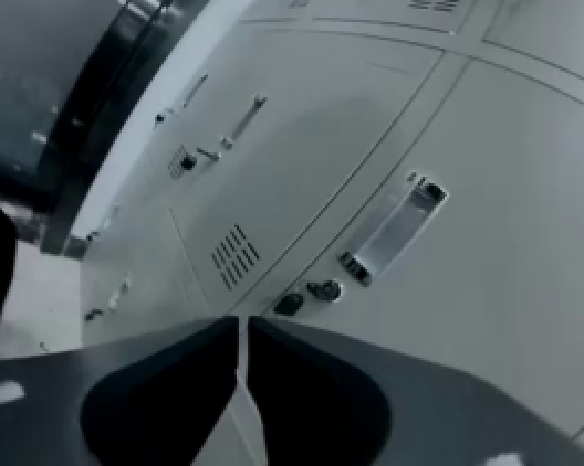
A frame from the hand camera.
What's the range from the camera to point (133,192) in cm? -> 55.5
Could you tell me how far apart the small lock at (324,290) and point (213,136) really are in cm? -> 33.4
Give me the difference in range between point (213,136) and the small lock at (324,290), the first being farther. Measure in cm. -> 17.7
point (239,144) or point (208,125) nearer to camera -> point (239,144)
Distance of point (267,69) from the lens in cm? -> 37.4
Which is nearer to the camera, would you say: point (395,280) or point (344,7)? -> point (395,280)
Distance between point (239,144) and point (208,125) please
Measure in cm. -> 13.0
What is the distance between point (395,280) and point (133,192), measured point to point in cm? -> 62.5
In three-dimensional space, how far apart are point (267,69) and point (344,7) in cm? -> 16.8
